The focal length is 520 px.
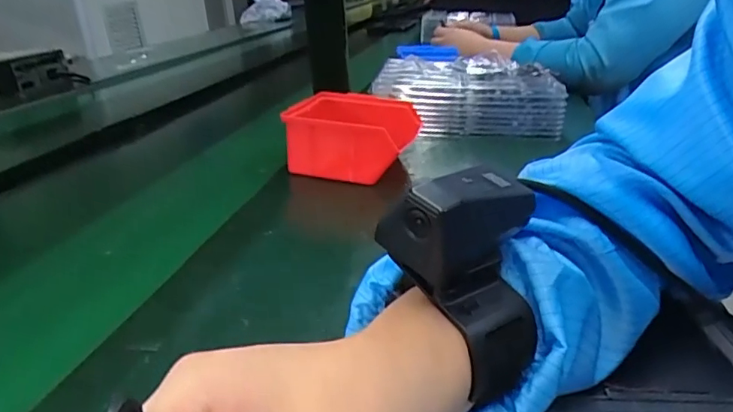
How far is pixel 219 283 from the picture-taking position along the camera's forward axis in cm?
37.5

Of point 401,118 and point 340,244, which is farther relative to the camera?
point 401,118

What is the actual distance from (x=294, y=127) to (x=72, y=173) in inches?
16.31

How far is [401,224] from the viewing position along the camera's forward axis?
18.5 centimetres

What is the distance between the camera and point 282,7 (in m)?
2.260

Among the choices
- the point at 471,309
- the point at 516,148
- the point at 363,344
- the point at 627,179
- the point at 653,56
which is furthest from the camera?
the point at 653,56

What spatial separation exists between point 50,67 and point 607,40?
1.092 m

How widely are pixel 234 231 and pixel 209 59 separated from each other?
140.3 centimetres

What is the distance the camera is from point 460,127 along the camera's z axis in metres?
0.702

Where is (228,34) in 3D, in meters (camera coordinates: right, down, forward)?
(-0.615, -0.768, 2.314)

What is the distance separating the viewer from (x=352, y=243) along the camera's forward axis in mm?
440

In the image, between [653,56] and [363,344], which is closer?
[363,344]

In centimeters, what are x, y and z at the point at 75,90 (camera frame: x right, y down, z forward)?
(-62.4, -24.8, 111.3)

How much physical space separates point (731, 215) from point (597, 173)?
7.1 cm

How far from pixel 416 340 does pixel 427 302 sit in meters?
0.020

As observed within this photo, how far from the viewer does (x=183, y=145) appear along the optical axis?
1.066 meters

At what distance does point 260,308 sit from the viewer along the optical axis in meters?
0.355

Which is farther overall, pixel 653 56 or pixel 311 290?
pixel 653 56

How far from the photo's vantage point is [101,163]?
2.565 ft

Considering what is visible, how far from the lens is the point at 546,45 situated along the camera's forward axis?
1050 millimetres

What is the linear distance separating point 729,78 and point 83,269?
19.73 inches

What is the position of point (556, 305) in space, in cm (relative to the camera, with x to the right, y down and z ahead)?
(7.5, 3.9, 20.4)

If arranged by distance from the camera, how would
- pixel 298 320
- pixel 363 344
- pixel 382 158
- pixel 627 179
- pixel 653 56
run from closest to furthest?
pixel 363 344 < pixel 627 179 < pixel 298 320 < pixel 382 158 < pixel 653 56
